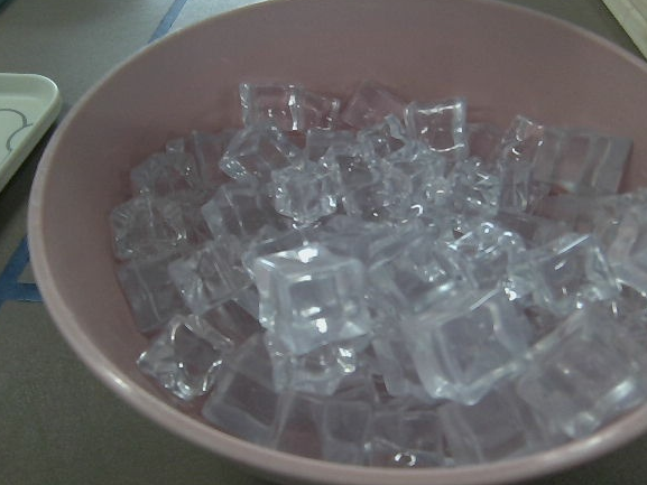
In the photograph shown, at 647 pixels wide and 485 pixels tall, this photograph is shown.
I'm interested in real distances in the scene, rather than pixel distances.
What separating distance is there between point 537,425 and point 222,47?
0.188 meters

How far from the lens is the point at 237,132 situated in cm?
21.3

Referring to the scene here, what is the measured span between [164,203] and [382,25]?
0.424 feet

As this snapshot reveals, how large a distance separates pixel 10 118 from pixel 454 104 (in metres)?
0.274

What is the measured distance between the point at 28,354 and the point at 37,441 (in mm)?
41

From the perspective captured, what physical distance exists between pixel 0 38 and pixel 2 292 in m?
0.264

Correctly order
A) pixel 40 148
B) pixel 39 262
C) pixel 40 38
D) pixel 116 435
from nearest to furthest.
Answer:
pixel 39 262 < pixel 116 435 < pixel 40 148 < pixel 40 38

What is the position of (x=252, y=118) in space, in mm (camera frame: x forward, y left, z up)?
(229, 31, 55)

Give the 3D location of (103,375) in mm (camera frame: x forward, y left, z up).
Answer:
(107, 45, -27)

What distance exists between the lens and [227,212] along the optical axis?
0.621ft

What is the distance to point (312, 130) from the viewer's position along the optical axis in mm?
231

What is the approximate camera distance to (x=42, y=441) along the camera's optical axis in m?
0.196

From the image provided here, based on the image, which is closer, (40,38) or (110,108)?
(110,108)

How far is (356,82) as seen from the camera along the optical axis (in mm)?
248

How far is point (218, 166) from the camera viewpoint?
0.676ft

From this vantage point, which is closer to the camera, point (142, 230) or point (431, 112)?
point (142, 230)

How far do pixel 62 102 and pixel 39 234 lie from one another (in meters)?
0.247

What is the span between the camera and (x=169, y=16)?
420 millimetres

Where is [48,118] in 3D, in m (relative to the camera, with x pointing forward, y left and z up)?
(0.319, 0.167, 0.076)

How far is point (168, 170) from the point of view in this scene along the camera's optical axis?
19.6 centimetres

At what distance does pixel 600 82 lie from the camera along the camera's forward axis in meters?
0.192

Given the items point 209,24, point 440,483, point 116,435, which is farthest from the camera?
point 209,24
